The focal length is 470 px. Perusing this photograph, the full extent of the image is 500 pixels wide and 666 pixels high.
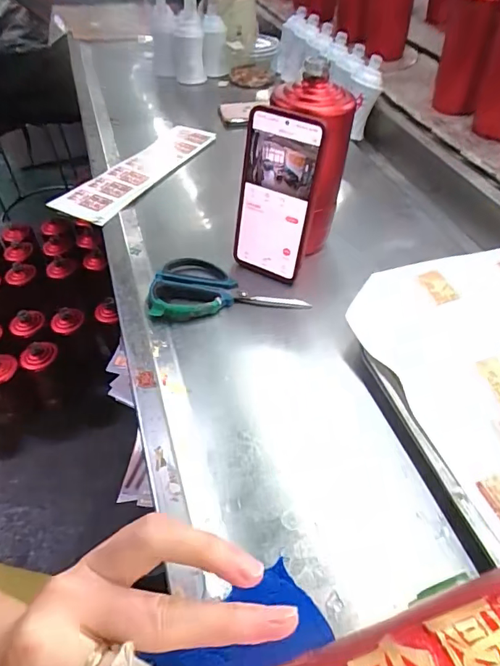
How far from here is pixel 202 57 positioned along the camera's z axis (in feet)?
3.29

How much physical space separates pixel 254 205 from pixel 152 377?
0.21m

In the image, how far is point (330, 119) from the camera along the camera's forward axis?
449 millimetres

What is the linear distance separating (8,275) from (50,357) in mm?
304

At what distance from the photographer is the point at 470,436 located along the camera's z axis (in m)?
0.38

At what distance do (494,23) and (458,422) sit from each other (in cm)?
64.1

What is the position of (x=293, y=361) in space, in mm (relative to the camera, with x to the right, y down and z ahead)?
(50, 33, 537)

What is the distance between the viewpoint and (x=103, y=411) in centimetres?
111.0

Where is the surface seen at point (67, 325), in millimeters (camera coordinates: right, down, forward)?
(-413, -17, 1062)

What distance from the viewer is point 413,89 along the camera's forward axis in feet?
2.78

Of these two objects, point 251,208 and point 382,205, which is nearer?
point 251,208

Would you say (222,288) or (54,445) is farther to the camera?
(54,445)

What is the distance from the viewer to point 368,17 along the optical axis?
0.93m

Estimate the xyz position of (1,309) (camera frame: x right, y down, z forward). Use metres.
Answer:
(-0.617, -0.059, 1.163)

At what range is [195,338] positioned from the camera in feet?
1.52

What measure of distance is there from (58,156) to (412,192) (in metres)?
1.48

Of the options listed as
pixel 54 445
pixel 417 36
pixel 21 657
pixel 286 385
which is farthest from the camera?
pixel 417 36

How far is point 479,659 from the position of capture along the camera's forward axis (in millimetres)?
173

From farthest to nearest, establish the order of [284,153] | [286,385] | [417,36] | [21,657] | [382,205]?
[417,36] → [382,205] → [286,385] → [284,153] → [21,657]

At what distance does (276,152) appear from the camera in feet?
1.50

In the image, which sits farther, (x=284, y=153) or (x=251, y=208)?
(x=251, y=208)

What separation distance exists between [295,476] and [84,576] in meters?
0.41

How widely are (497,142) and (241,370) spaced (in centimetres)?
55.3
